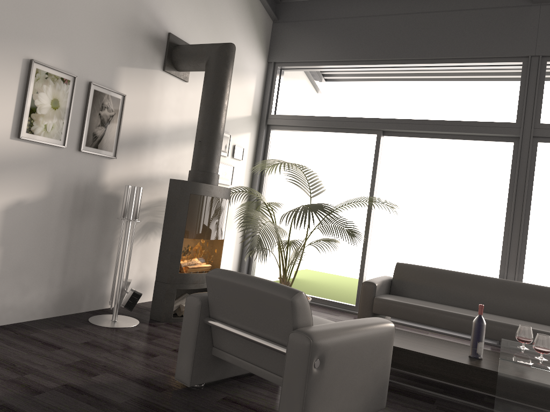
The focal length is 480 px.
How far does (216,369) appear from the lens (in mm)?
2819

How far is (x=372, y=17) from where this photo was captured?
5.87m

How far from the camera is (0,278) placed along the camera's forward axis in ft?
11.1

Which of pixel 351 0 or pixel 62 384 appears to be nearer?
pixel 62 384

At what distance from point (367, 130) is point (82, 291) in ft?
12.0

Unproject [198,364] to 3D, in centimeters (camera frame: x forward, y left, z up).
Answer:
(271, 44, -101)

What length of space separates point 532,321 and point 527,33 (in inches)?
117

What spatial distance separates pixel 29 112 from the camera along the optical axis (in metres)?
3.43

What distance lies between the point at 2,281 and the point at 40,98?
53.2 inches

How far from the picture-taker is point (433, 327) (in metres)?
5.34

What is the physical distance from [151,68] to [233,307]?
2.79 metres

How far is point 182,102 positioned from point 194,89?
0.79ft

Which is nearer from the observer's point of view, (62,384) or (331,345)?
(331,345)

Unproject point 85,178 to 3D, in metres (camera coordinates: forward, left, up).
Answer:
(3.96, 1.57, 0.07)

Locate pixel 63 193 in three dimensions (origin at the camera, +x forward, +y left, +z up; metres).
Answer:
(3.78, 1.68, -0.05)

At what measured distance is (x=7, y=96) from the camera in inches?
130

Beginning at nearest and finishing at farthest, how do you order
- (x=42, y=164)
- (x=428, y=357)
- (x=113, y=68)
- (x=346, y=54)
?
(x=428, y=357), (x=42, y=164), (x=113, y=68), (x=346, y=54)

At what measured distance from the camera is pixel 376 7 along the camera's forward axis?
5.86 meters

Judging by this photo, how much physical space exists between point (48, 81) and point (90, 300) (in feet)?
6.12

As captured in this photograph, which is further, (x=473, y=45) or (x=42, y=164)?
(x=473, y=45)

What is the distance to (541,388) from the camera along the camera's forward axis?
114 inches

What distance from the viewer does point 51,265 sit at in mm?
3742

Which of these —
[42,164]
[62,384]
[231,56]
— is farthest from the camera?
[231,56]
